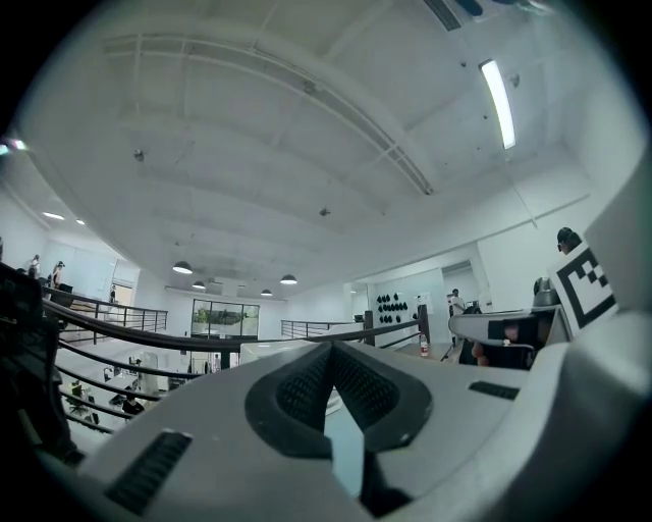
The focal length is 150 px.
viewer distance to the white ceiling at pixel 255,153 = 200cm
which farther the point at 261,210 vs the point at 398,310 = the point at 398,310
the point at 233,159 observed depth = 200cm
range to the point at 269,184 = 261cm
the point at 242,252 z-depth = 443cm
